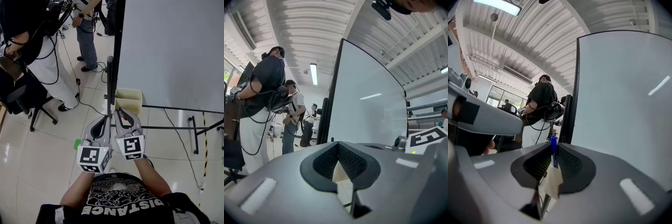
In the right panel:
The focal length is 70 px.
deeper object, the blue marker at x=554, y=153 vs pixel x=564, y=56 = pixel x=564, y=56
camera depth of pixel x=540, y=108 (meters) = 0.693
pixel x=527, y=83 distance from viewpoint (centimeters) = 255.9
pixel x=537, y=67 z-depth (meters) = 1.820
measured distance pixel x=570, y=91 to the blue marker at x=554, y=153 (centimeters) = 326.6
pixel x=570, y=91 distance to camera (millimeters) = 3140
